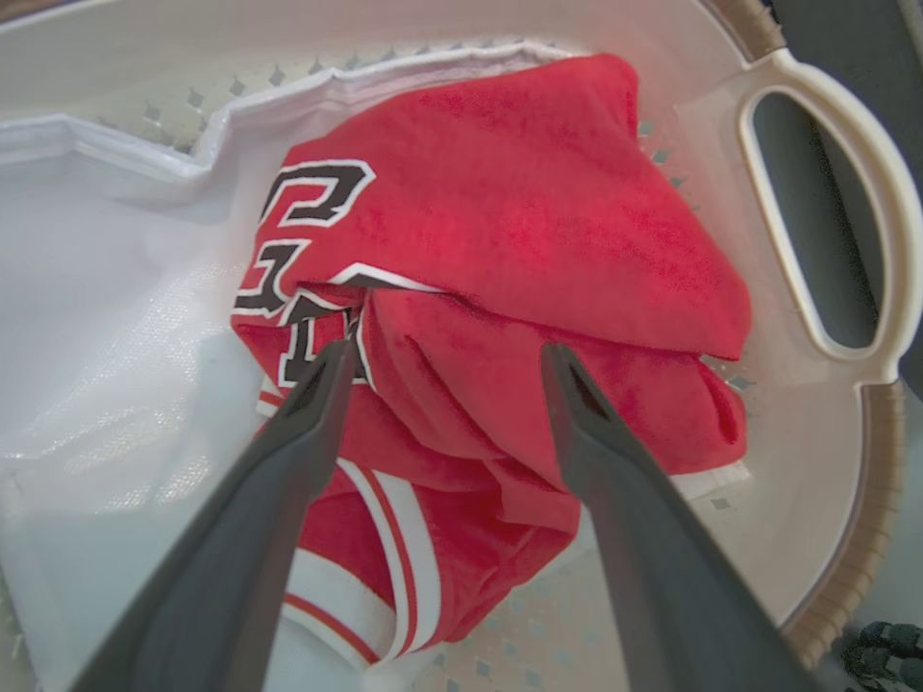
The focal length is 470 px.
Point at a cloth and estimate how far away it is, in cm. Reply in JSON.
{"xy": [478, 229], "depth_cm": 13.9}
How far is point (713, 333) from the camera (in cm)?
16.4
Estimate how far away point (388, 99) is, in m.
0.149
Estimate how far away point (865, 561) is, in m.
0.146
